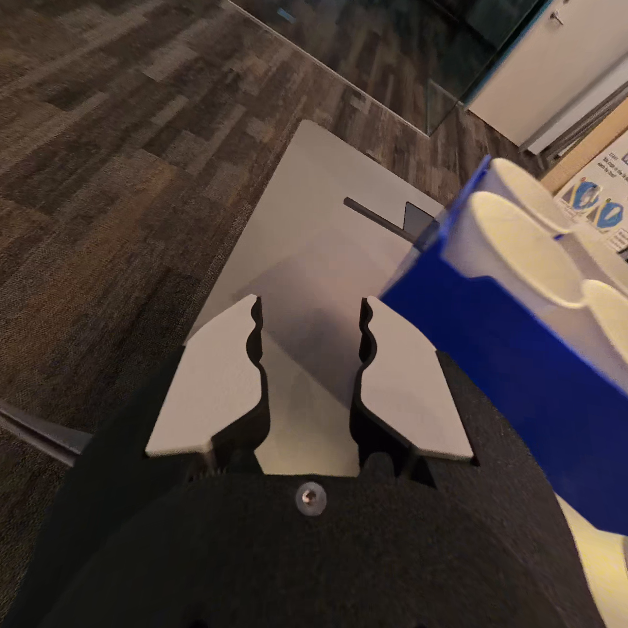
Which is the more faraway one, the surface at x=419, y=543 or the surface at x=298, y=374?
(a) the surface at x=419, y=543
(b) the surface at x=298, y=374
b
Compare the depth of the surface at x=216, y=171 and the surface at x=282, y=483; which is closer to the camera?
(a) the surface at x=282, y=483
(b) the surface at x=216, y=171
a
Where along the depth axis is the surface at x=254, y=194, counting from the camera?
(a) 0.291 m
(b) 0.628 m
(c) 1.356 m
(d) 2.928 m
c
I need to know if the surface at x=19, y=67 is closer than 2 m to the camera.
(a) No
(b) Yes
b
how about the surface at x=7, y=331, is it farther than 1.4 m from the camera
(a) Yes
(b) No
b
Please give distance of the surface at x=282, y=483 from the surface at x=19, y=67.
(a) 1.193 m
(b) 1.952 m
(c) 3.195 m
b
